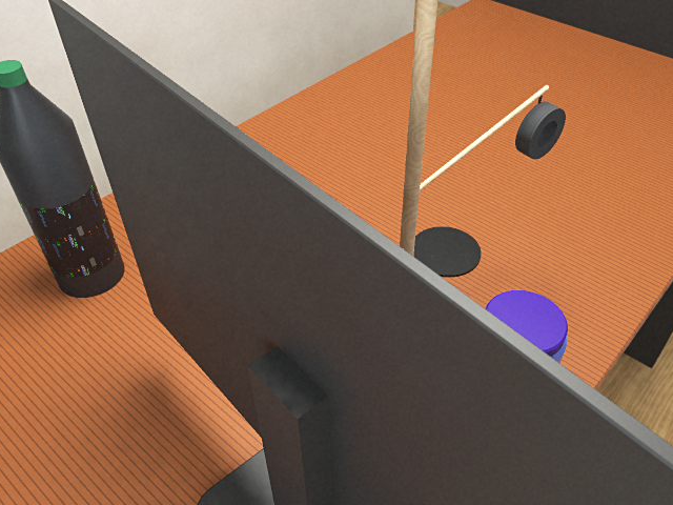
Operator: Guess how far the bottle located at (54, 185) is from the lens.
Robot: The bottle located at (54, 185) sits 729 mm from the camera.
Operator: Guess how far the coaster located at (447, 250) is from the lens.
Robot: The coaster located at (447, 250) sits 901 mm from the camera.
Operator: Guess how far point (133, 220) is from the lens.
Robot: Point (133, 220) sits 591 mm from the camera.
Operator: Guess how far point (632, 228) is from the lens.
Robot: Point (632, 228) sits 935 mm from the camera.
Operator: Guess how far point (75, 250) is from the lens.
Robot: Point (75, 250) sits 797 mm from the camera.
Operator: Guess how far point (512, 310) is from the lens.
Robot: Point (512, 310) sits 626 mm from the camera.
